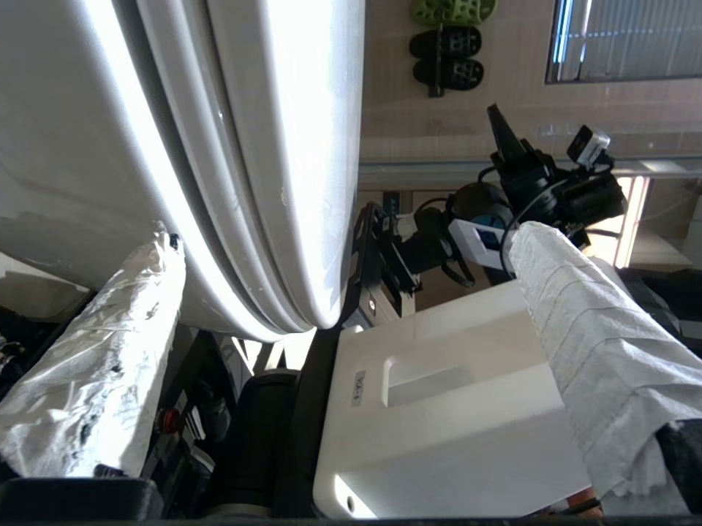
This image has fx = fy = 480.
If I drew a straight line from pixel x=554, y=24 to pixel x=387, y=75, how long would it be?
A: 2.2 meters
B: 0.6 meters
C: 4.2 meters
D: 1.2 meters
B
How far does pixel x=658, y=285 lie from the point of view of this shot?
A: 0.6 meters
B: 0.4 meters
B
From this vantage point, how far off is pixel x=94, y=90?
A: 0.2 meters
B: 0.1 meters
B
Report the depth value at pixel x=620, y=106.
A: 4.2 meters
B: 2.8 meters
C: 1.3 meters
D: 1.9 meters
D
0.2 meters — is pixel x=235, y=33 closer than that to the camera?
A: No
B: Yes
B
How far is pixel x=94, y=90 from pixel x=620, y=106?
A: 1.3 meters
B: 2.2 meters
B
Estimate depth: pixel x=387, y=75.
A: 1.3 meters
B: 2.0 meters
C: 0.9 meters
B
